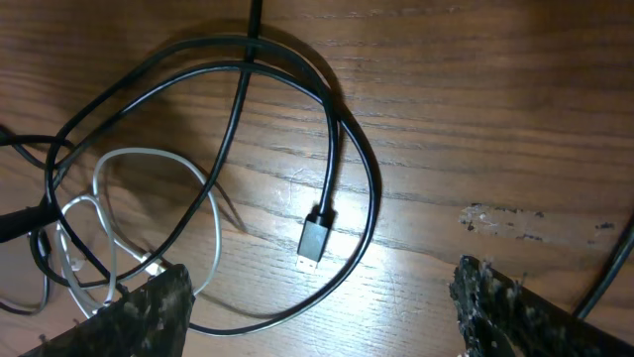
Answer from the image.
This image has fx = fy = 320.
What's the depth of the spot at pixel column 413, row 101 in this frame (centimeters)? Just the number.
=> 14.8
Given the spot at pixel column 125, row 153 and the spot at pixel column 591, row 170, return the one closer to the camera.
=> spot at pixel column 591, row 170
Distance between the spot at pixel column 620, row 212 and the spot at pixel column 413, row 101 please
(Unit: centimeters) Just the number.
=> 10.1
